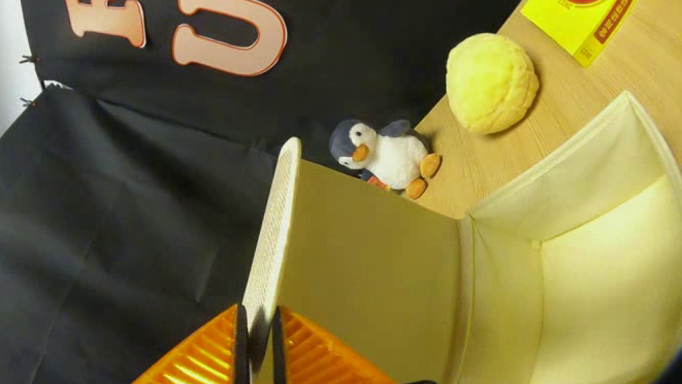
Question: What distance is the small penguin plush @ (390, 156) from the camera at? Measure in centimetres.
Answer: 67 centimetres.

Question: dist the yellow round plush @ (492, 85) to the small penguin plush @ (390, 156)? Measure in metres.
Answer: 0.28 metres.

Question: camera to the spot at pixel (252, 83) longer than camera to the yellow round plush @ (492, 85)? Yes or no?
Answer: Yes.

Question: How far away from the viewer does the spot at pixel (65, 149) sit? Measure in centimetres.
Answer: 82 centimetres.

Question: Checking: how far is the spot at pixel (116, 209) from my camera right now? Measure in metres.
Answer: 0.82 metres.

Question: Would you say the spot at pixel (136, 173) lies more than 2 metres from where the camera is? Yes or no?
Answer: No.

